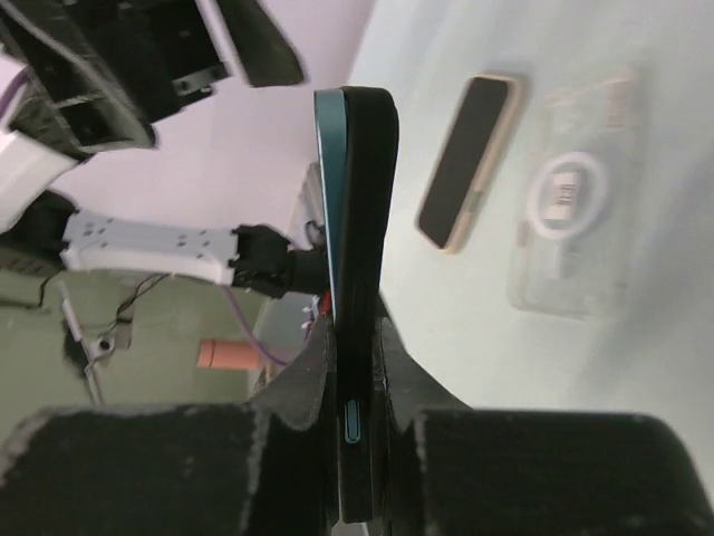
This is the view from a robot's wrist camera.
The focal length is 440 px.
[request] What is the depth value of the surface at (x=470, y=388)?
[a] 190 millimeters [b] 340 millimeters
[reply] [b] 340 millimeters
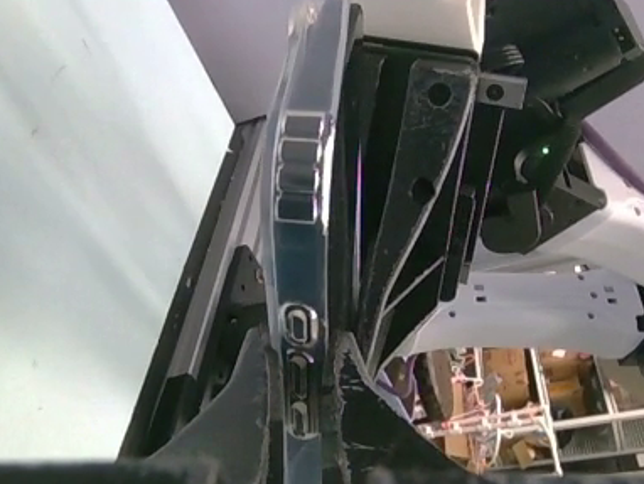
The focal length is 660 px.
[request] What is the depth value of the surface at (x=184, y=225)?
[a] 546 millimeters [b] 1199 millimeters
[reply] [a] 546 millimeters
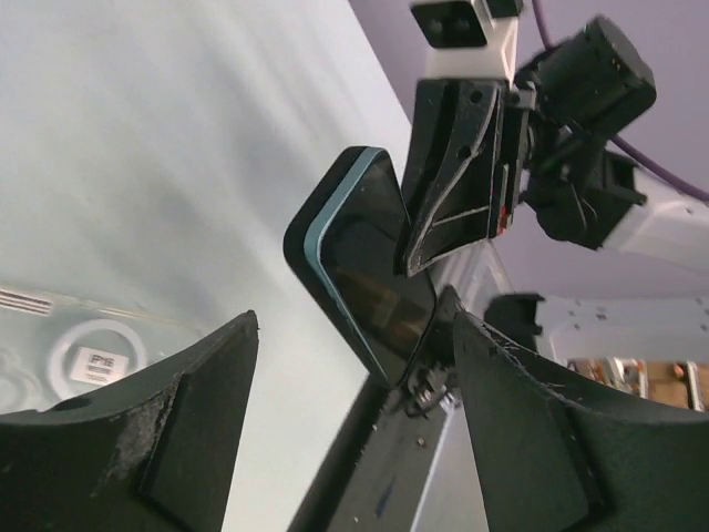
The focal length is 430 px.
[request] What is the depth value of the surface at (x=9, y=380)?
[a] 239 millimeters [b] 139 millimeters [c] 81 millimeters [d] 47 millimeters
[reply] [a] 239 millimeters
